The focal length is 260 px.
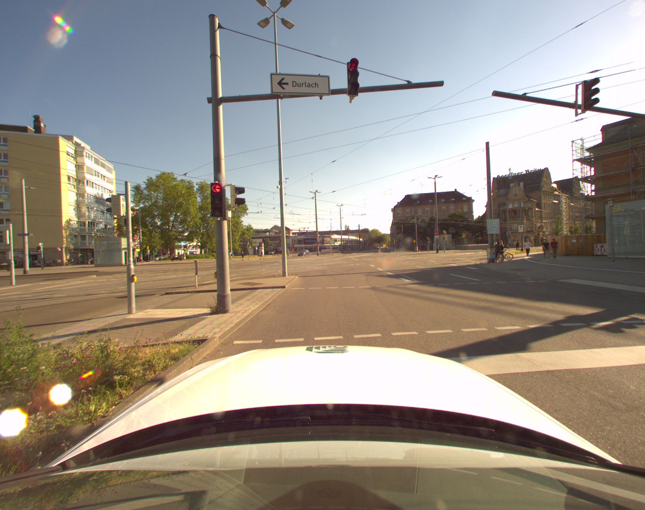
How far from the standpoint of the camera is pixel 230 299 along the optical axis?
642cm

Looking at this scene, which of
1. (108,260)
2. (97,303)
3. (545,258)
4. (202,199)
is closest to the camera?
(97,303)

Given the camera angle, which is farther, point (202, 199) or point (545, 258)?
point (202, 199)

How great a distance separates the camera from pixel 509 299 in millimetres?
7556

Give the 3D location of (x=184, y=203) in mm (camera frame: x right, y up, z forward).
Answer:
(-28970, 10782, 53349)

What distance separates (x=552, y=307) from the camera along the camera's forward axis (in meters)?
6.47

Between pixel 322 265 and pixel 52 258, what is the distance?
5193 centimetres

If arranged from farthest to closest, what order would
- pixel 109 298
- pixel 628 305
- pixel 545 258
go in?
pixel 545 258, pixel 109 298, pixel 628 305

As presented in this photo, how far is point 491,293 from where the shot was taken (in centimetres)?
861

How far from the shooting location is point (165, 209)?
2148 inches

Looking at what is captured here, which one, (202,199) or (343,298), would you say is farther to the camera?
(202,199)

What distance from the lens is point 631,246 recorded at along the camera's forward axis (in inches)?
740

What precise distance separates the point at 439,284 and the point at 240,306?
837cm

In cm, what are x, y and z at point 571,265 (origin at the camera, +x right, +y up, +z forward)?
(1577, -64, 1617)

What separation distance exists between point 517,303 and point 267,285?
831 centimetres

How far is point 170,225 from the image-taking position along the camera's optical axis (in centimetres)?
6036

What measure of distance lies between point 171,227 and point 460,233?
77.7 meters

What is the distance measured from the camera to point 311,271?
59.6ft

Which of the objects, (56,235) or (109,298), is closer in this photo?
(109,298)

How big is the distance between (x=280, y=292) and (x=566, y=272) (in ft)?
49.6

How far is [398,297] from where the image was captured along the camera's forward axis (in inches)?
321

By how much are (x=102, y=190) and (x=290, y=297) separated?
6888 centimetres

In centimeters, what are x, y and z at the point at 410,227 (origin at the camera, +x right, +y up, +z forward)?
(2701, 838, 7842)
